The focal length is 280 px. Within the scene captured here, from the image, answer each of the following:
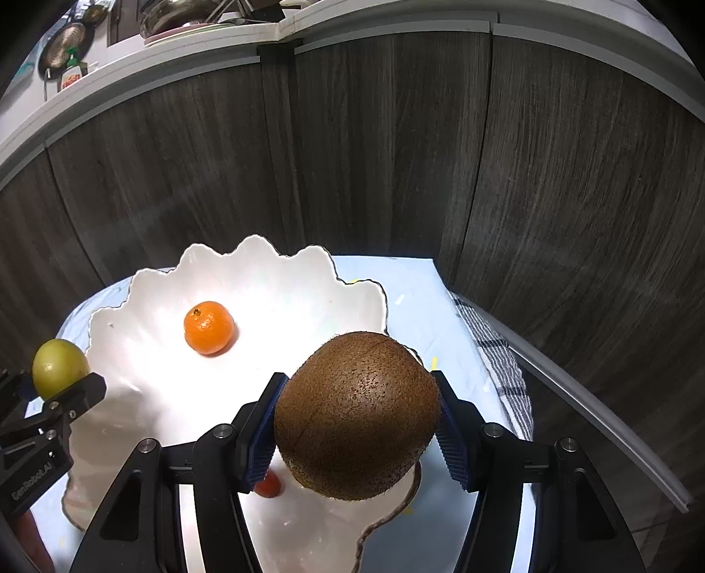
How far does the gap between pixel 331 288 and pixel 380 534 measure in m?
0.177

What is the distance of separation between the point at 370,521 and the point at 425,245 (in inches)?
12.27

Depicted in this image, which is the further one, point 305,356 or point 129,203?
point 129,203

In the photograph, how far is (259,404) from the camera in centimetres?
8.4

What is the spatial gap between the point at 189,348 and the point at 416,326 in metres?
0.209

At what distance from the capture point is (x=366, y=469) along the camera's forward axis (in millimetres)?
65

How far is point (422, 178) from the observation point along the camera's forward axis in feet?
0.968

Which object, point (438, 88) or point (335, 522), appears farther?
point (438, 88)

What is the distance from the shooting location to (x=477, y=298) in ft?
1.017

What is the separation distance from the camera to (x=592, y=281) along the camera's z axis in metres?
0.179

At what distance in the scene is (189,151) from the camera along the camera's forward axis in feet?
1.193

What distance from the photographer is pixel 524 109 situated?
16.4 cm

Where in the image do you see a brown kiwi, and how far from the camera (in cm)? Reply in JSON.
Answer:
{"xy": [358, 412], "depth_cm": 6.8}

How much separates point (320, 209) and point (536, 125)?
410 mm

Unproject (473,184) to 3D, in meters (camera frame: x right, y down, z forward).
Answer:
(0.121, -0.105, 0.247)

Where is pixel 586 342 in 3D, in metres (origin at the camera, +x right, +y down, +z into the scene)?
(0.238, 0.053, 0.202)

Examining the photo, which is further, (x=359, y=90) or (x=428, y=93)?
(x=359, y=90)

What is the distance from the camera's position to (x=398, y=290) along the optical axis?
0.271m
